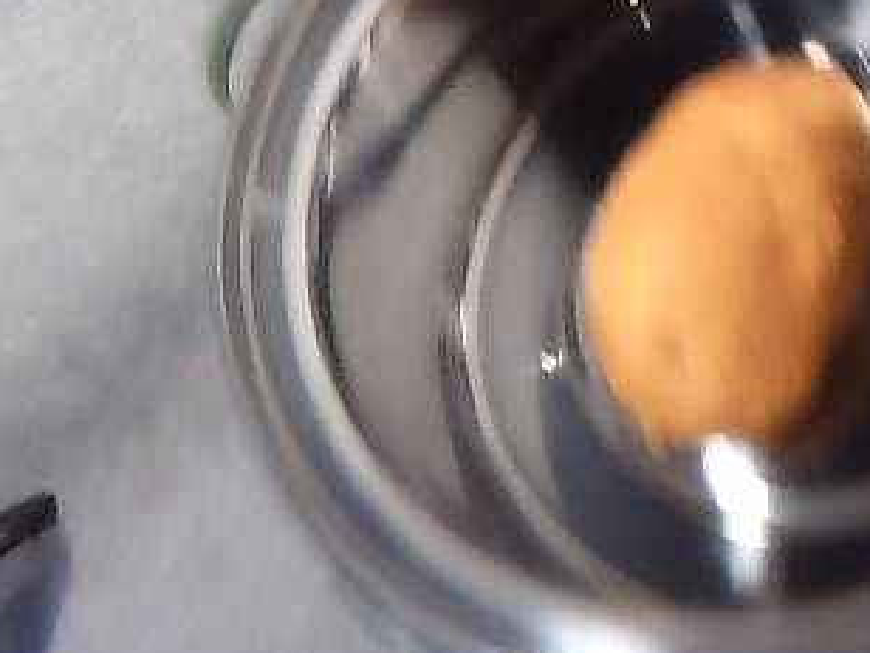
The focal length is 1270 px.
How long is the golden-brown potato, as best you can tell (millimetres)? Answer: around 94 mm
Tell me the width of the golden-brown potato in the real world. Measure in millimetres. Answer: around 66 mm
